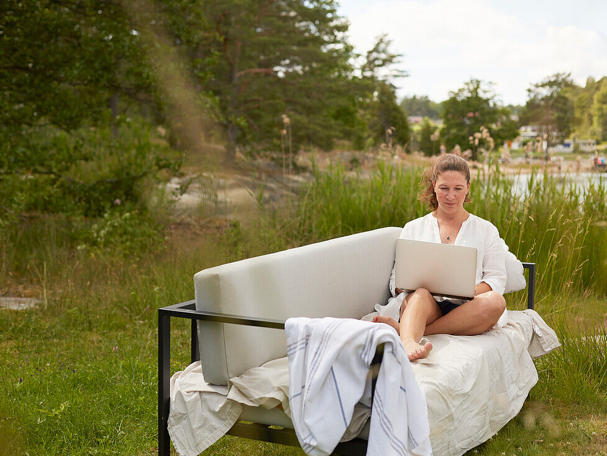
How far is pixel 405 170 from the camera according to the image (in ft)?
18.4

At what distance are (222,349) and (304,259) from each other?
53 cm

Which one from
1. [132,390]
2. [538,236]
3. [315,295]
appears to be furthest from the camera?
[538,236]

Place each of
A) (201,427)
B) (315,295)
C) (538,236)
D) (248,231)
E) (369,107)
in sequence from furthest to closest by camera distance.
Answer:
1. (369,107)
2. (248,231)
3. (538,236)
4. (315,295)
5. (201,427)

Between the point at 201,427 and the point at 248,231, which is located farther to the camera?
the point at 248,231

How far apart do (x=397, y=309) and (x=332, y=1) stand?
1196cm

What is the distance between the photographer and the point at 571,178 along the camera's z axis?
4663 mm

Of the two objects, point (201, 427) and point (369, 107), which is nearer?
point (201, 427)

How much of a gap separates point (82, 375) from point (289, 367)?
1652 millimetres

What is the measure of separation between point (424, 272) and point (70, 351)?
2163 millimetres

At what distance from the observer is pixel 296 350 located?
1792 millimetres

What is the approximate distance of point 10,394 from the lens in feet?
9.14

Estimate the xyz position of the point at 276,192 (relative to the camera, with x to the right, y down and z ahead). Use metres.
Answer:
(-0.26, -0.34, 5.83)

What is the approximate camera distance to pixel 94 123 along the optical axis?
601 cm

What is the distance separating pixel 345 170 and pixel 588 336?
315 centimetres

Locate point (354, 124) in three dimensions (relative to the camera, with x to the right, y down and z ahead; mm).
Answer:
(1570, -3195, 18636)

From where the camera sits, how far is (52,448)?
2.31m

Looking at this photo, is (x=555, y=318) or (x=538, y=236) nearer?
(x=555, y=318)

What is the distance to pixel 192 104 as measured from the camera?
623 cm

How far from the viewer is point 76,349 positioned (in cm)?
349

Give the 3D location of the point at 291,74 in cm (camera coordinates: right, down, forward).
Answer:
(-29, -359, 1416)

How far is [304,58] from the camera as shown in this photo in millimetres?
13970

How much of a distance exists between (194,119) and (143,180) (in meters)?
1.05
